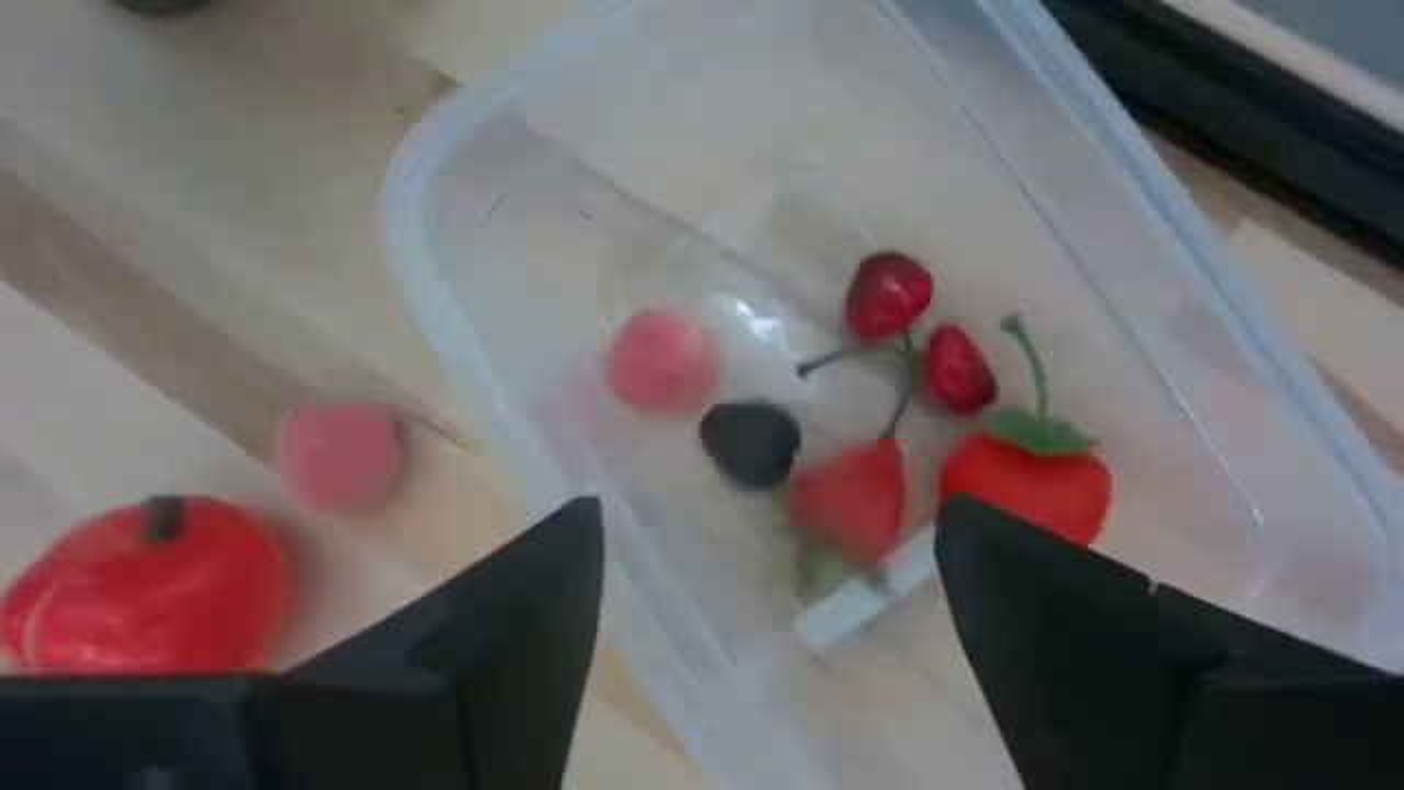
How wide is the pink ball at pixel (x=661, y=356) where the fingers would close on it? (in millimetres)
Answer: About 33 millimetres across.
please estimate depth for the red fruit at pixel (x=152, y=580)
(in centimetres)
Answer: 16.9 centimetres or so.
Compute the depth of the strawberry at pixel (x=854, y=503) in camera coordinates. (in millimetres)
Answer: Roughly 198 millimetres.
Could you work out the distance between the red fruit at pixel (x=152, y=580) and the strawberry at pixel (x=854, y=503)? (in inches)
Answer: About 7.0 inches, straight-line.
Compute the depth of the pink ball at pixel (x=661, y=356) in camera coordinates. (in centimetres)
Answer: The camera is 20.6 centimetres from the pink ball at pixel (x=661, y=356).
